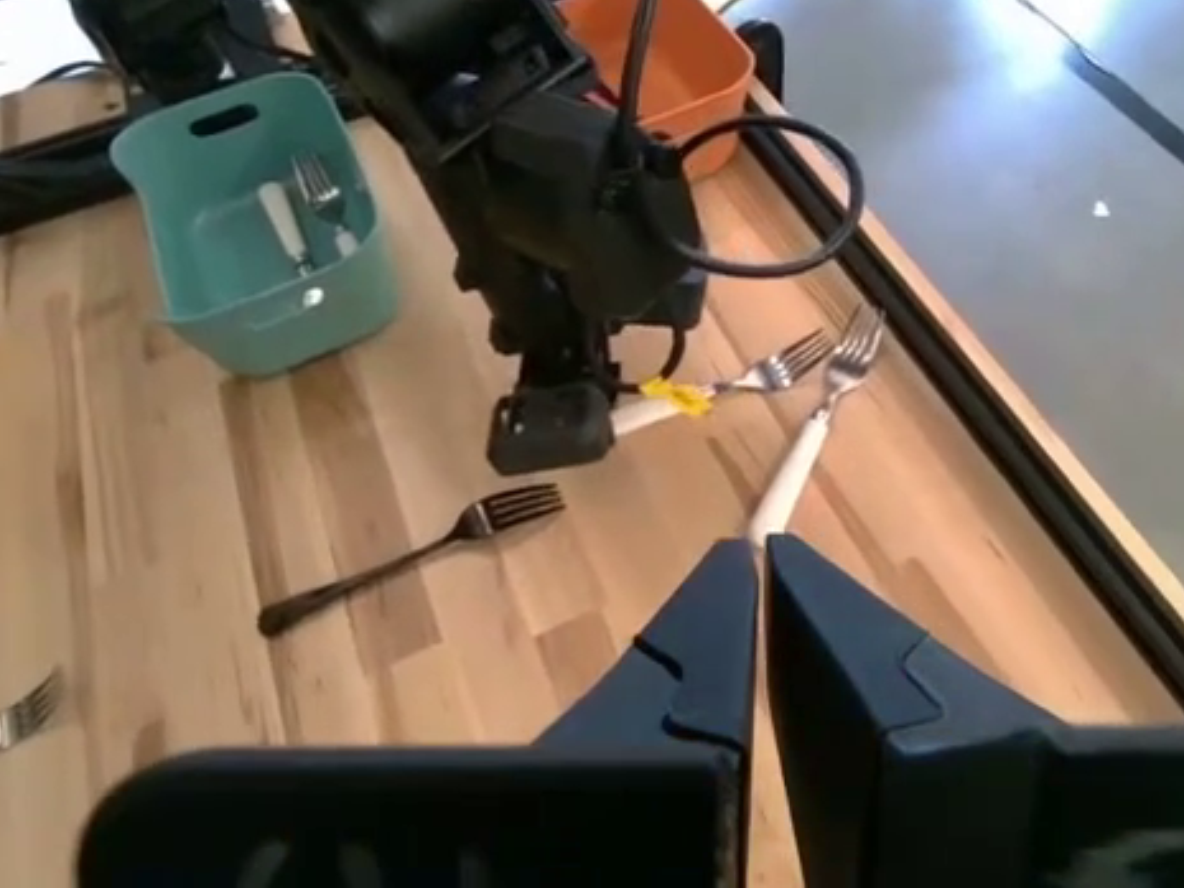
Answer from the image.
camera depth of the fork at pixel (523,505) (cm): 47
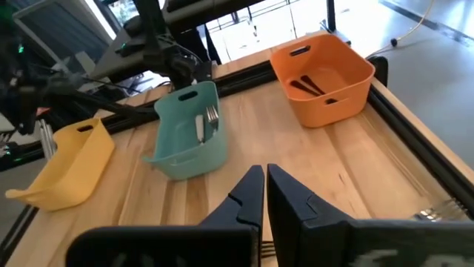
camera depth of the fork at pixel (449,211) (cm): 28
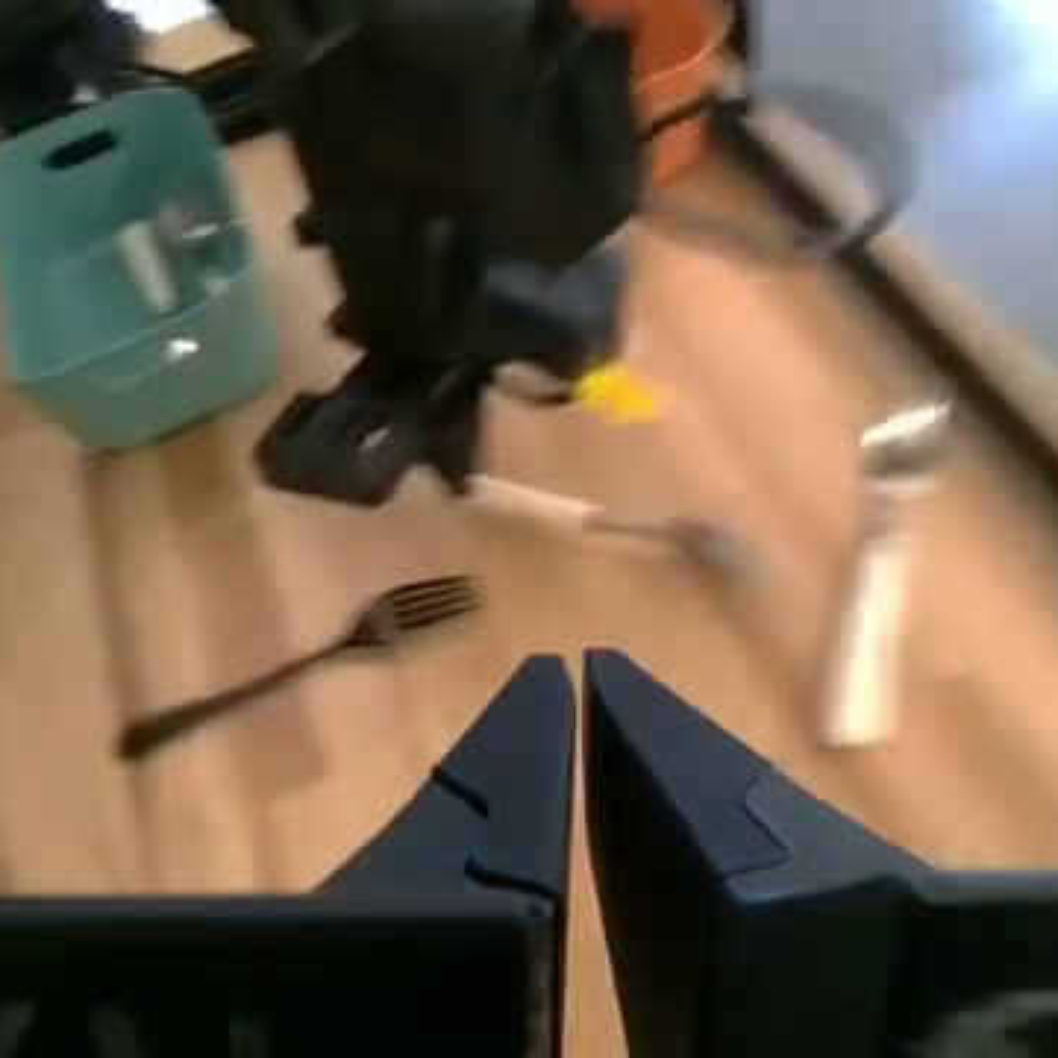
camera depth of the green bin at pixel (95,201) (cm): 59
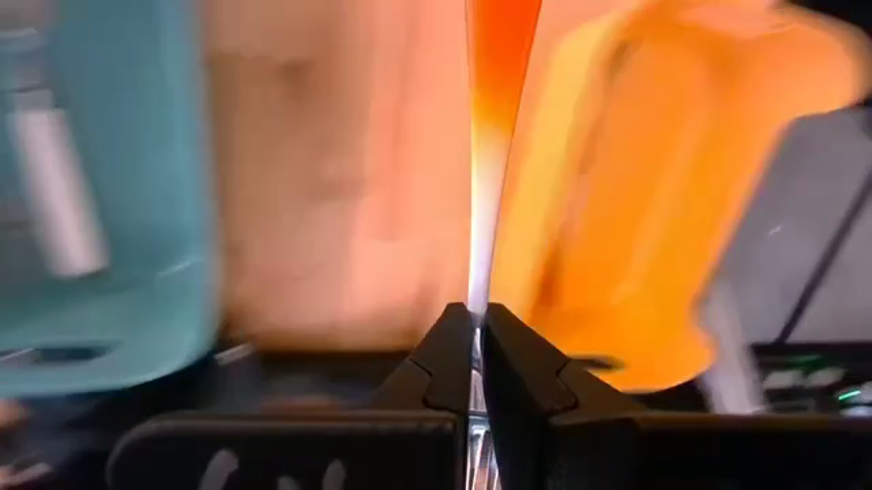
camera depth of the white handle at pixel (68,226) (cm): 22
